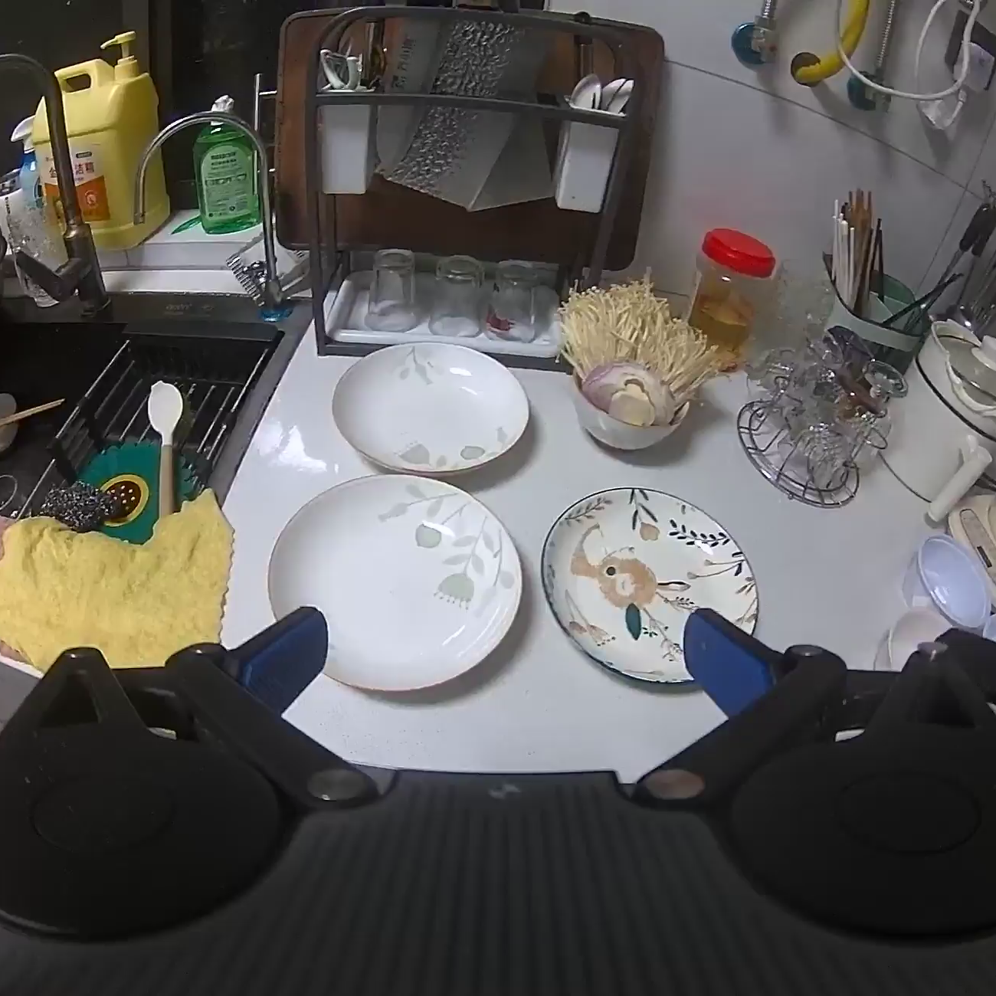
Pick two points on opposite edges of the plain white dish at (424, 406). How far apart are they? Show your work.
Actual size ≈ 18.7 cm
Edges: (332, 411), (528, 406)
Size in pixels = √((528 − 332)² + (411 − 406)²) = 196 px
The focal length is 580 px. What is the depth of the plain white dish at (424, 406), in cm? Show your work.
Depth = focal length × actual size / size in pixels = 580 × 18.7 / 196 = 55.3 cm
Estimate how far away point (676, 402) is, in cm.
53.3
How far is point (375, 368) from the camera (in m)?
0.57
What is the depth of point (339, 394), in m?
0.53
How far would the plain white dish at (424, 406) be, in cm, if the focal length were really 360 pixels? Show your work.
Depth = focal length × actual size / size in pixels = 360 × 18.7 / 196 = 34.3 cm
